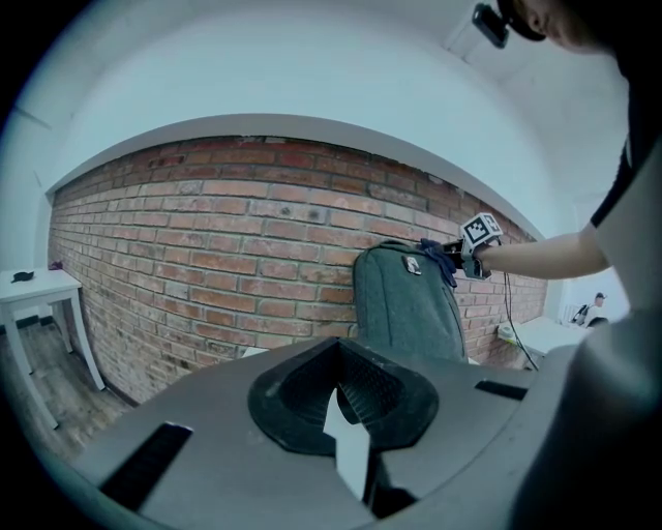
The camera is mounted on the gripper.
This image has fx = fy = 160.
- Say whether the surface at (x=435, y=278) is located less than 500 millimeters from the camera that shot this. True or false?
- True.
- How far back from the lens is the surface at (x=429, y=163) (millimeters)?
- 404 millimeters.
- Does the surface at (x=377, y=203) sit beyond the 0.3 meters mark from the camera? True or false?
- True.
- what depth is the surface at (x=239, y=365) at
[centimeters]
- 6.5 centimeters.
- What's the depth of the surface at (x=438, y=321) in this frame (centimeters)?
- 27.1 centimeters.
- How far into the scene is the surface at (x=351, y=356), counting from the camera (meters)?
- 0.090 meters.
